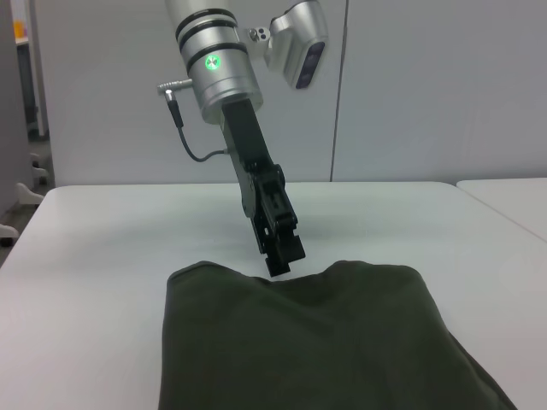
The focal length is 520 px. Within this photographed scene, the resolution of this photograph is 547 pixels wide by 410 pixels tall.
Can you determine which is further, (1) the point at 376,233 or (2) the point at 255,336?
(1) the point at 376,233

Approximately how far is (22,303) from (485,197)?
2.013ft

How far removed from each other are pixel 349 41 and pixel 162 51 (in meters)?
0.257

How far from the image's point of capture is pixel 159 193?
0.712 m

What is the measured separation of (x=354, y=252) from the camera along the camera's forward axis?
22.37 inches

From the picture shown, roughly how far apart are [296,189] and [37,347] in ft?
1.463

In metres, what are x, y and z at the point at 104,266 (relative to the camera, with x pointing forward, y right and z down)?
(0.511, -0.170, 0.060)

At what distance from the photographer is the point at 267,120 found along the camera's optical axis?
29.62 inches

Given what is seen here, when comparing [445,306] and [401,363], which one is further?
[445,306]

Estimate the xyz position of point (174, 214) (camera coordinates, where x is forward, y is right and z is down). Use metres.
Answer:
(0.645, -0.129, 0.011)

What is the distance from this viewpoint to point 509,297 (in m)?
0.487

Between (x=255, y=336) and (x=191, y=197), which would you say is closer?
(x=255, y=336)

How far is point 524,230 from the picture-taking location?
2.117 ft

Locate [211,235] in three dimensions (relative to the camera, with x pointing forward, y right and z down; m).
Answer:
(0.593, -0.077, 0.033)

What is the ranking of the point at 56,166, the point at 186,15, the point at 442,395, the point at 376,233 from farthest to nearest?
the point at 56,166 → the point at 376,233 → the point at 186,15 → the point at 442,395

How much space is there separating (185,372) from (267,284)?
0.137 meters

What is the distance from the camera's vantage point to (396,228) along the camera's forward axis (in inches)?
25.06

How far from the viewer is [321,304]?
0.446 meters

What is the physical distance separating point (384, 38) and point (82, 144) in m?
0.446

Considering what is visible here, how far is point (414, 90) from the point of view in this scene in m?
0.777

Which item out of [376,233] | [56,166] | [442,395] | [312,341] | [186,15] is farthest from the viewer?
[56,166]

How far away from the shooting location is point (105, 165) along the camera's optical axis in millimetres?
728

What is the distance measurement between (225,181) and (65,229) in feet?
0.826
